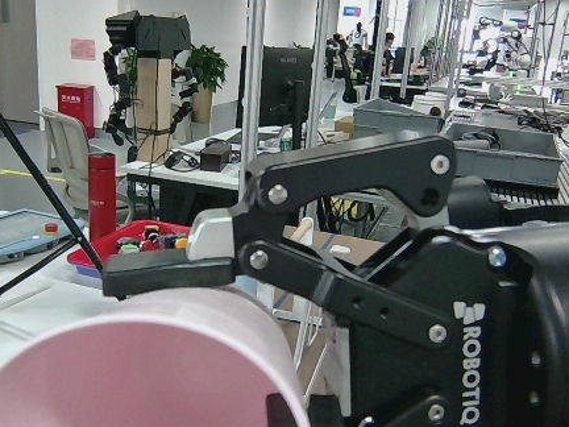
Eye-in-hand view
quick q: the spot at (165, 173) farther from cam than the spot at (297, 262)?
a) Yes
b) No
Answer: a
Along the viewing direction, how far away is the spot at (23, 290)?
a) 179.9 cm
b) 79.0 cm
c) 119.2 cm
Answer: c
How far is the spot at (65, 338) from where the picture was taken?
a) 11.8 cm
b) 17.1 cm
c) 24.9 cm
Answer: b
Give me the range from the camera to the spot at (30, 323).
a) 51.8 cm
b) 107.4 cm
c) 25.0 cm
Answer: b
